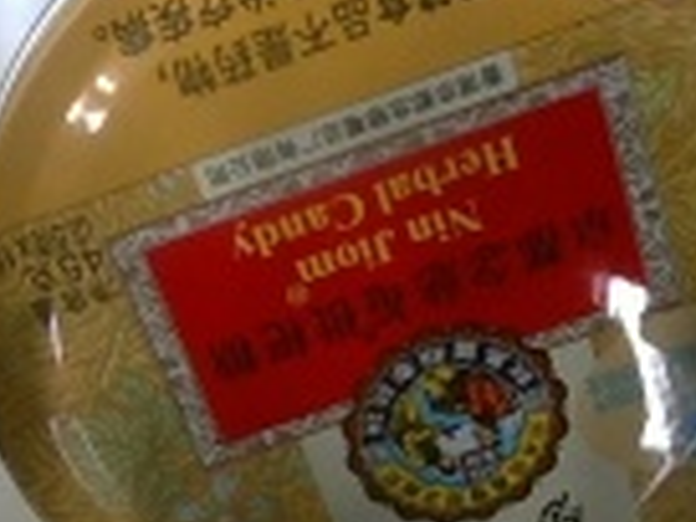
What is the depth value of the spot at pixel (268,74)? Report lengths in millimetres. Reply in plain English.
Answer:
Looking through the camera, the spot at pixel (268,74) is about 75 millimetres away.
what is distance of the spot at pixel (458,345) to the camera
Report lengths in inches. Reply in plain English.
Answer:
The depth of the spot at pixel (458,345) is 3.3 inches.
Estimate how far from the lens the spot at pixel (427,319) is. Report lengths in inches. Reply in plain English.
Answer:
The estimated depth of the spot at pixel (427,319) from the camera is 3.2 inches.
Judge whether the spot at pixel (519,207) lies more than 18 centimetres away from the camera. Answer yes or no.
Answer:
no
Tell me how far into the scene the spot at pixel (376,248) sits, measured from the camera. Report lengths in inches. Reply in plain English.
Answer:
Along the camera's viewing axis, the spot at pixel (376,248) is 3.1 inches out.
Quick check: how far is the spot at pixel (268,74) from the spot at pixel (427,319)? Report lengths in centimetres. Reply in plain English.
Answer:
The spot at pixel (427,319) lies at a distance from the spot at pixel (268,74) of about 2.1 centimetres.
